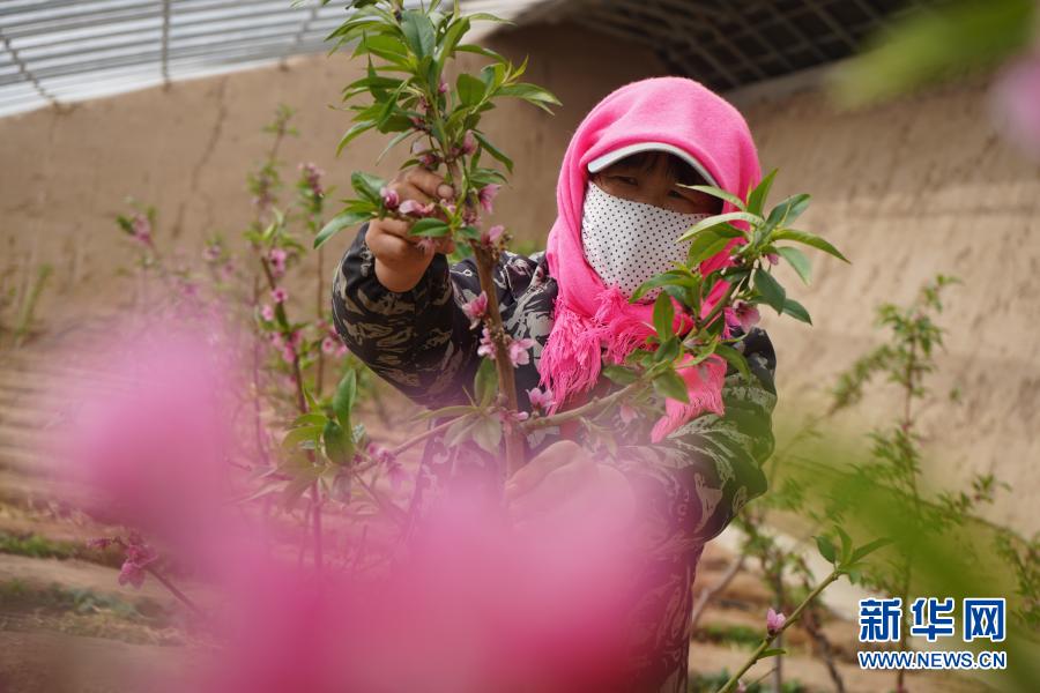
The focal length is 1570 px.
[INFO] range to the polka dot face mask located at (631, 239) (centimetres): 200
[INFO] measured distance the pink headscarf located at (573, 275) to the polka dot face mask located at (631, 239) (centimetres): 9
